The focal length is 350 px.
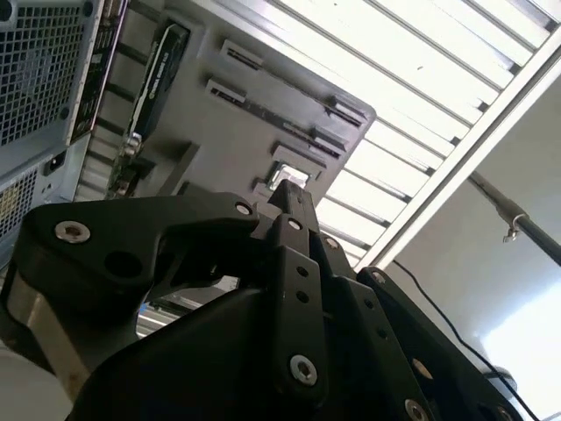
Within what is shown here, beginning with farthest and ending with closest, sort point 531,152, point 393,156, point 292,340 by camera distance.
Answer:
1. point 531,152
2. point 393,156
3. point 292,340

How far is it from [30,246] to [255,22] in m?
0.296

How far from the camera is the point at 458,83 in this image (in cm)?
33.1

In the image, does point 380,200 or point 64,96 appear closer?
point 64,96

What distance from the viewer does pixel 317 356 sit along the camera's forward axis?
0.219ft

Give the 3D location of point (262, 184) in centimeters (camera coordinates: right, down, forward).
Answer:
(-1.8, -2.7, 37.0)

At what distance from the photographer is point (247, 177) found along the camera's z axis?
0.375 meters

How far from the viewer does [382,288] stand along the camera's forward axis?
109 millimetres

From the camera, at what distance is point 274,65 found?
12.41 inches

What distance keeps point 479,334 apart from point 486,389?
5.984 ft

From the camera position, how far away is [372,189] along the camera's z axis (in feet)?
1.284

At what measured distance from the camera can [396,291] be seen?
112 millimetres

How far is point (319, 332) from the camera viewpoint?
73 mm

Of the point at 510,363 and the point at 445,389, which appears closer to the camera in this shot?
the point at 445,389

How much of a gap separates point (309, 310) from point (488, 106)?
0.355 meters

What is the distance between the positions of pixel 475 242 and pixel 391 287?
1399 millimetres

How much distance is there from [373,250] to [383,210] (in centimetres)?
5.9

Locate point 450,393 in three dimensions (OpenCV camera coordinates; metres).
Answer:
(0.040, 0.043, 0.080)

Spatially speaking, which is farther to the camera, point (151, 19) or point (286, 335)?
point (151, 19)

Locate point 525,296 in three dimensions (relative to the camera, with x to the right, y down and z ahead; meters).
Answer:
(1.050, 0.371, 1.466)

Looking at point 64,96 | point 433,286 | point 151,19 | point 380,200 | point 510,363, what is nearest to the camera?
point 64,96

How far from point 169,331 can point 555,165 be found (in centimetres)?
125.5

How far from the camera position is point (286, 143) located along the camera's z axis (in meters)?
0.353
